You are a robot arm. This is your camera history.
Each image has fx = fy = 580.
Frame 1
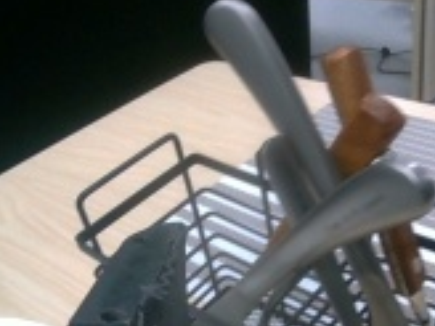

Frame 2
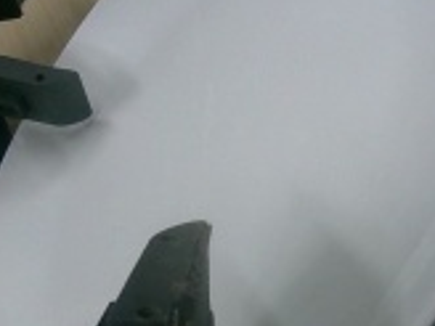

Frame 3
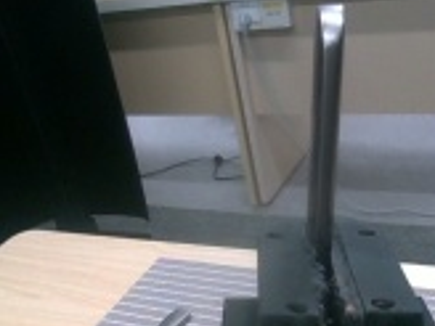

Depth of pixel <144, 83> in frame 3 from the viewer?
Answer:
about 77.1 inches
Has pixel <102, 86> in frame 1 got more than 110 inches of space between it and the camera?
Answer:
no
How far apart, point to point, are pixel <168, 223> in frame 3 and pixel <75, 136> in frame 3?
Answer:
about 18.7 inches
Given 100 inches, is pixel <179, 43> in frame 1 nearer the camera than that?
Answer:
yes
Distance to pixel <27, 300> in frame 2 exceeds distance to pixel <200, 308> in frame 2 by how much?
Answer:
about 4.0 inches
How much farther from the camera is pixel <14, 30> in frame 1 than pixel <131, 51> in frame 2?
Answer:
44.1 inches
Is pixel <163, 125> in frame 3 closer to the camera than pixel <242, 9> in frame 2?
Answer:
no
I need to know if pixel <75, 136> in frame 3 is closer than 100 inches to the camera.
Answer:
yes
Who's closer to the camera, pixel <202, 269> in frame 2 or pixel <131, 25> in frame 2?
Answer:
pixel <202, 269> in frame 2
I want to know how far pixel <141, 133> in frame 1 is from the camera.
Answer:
about 25.0 inches
